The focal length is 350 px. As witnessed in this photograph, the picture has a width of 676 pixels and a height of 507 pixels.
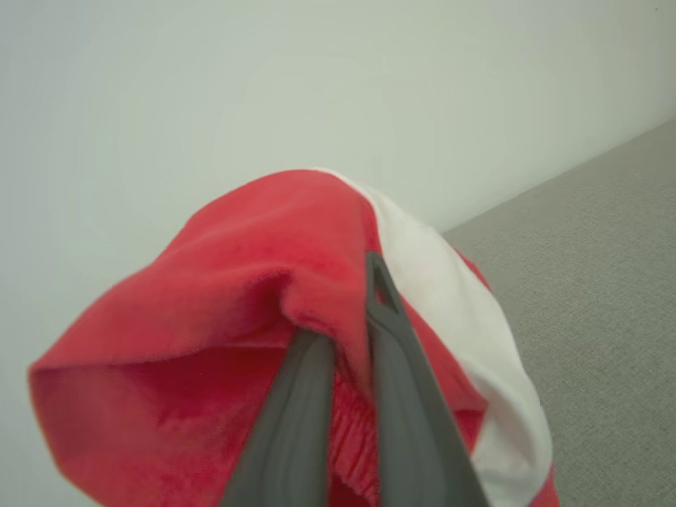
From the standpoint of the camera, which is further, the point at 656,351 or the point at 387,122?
the point at 387,122

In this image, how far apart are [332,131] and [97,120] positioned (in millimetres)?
262

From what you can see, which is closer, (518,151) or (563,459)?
(563,459)

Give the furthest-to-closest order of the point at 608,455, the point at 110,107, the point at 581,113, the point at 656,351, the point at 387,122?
the point at 581,113 → the point at 387,122 → the point at 110,107 → the point at 656,351 → the point at 608,455

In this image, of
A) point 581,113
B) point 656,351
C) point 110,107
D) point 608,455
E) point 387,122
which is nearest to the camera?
point 608,455

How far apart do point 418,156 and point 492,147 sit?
12.7 cm

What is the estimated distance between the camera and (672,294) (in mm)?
306

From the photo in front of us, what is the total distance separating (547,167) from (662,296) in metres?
0.315

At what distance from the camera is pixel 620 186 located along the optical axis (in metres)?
0.471

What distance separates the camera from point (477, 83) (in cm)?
49.5

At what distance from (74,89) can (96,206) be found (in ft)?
0.398

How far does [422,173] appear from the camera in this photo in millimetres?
507

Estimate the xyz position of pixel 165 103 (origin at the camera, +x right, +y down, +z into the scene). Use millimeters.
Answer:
(-187, -164, 376)

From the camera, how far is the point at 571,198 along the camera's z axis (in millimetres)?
496

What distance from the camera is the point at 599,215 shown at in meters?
0.440

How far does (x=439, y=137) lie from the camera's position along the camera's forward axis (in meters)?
0.500

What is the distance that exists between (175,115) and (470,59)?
397 mm

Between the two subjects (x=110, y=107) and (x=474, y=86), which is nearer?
(x=110, y=107)

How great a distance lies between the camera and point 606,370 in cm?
27.4

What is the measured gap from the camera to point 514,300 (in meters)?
0.372

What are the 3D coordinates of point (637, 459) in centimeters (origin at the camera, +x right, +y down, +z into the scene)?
(19.5, 13.4, 21.9)

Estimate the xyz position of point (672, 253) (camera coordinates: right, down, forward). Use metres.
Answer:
(0.341, 0.000, 0.344)

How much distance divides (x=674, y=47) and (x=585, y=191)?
13.43 inches
